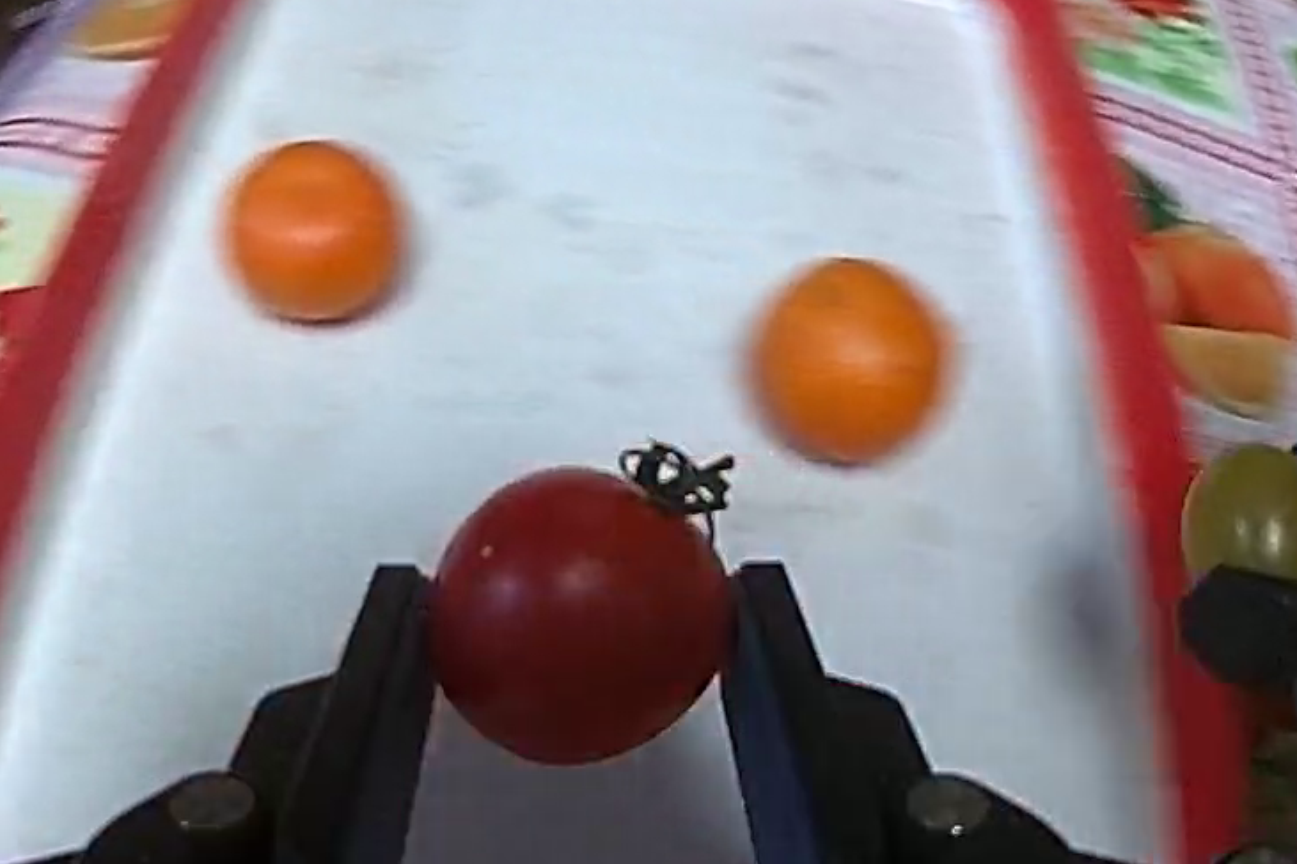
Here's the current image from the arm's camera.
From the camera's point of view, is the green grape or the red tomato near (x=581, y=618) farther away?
green grape
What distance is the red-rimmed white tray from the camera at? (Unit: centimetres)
25.9
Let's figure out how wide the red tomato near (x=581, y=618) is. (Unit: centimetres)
3.0
